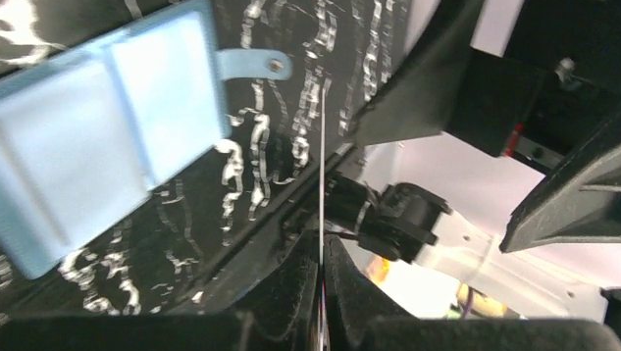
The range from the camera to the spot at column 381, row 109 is 21.0 cm.
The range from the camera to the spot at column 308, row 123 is 45.2 cm.
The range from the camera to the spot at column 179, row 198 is 31.8 cm.
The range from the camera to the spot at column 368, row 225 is 49.6 cm.
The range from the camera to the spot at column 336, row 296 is 8.6 cm.
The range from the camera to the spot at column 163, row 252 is 32.5 cm.
